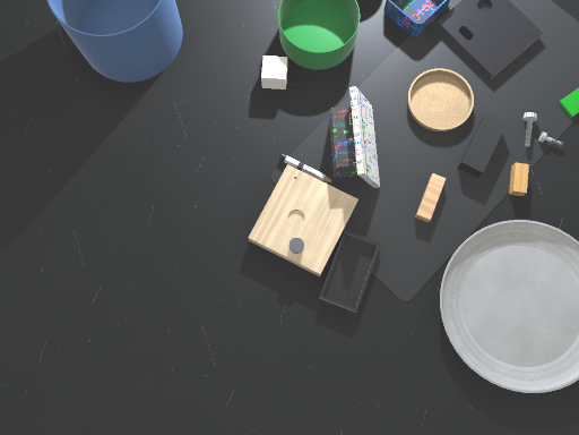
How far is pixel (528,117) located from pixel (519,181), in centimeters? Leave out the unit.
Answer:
10
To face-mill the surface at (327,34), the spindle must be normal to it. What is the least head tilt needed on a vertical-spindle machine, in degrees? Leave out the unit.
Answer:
0
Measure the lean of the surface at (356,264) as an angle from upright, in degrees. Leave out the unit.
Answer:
90
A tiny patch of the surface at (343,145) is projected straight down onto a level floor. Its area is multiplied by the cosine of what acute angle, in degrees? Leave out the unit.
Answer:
0
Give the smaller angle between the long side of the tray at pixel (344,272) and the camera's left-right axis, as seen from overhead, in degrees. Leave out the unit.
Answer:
69
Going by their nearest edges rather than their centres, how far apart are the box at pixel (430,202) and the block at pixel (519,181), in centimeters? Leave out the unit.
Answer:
9
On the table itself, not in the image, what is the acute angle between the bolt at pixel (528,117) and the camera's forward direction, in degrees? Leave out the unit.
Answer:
11
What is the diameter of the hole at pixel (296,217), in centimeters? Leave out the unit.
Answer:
2
